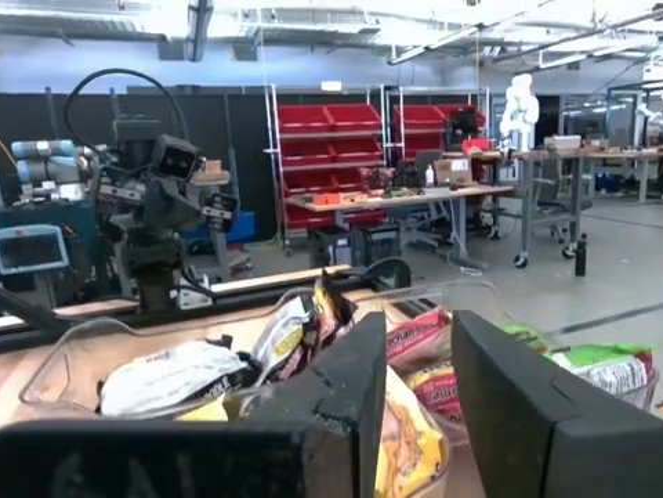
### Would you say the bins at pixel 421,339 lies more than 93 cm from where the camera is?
no

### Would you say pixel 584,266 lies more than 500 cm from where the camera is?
no

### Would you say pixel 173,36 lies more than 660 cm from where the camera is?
no

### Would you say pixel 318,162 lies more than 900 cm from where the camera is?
no

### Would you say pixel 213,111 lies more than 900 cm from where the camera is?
no

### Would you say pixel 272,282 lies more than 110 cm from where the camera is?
no

